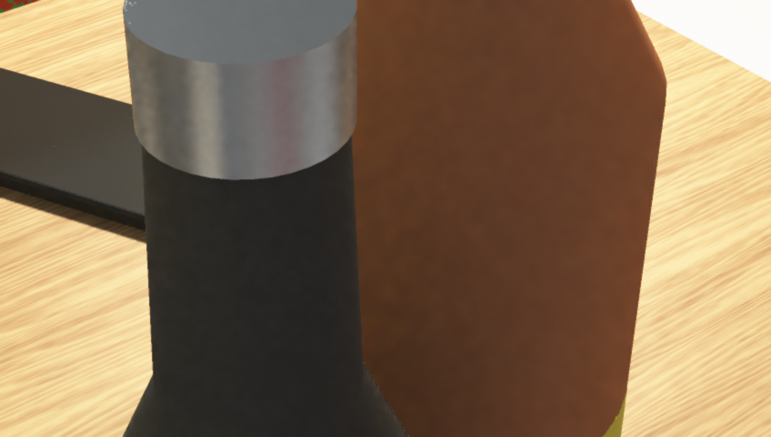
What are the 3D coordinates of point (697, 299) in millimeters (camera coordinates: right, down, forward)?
(125, 32, 632)

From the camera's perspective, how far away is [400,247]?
29.5cm

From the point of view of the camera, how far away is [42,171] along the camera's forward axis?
685 mm

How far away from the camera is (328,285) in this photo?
0.217 metres

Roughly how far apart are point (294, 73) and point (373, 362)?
0.131 metres

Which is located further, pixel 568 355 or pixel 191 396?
pixel 568 355

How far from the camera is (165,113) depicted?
0.198 m

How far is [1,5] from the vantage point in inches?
44.54

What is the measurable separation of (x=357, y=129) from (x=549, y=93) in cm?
3.6

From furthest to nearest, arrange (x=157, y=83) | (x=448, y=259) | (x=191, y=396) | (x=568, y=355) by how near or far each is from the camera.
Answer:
(x=568, y=355), (x=448, y=259), (x=191, y=396), (x=157, y=83)

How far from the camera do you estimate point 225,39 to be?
19.5cm

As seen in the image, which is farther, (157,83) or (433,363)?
(433,363)

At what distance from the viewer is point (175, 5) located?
20.2cm

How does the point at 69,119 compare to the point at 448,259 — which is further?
the point at 69,119

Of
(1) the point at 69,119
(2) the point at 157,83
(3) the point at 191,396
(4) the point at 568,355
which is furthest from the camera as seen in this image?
(1) the point at 69,119

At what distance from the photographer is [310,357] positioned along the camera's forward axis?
0.221 m

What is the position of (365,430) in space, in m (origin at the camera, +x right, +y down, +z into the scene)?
(-0.003, 0.032, 0.236)

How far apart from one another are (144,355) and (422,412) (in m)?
0.299

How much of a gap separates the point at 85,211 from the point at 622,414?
0.365 m

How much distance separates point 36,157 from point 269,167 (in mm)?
514

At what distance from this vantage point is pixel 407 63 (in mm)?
285

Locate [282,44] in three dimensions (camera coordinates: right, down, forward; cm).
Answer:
(-1.3, -2.1, 19.4)

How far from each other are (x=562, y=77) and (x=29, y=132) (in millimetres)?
464
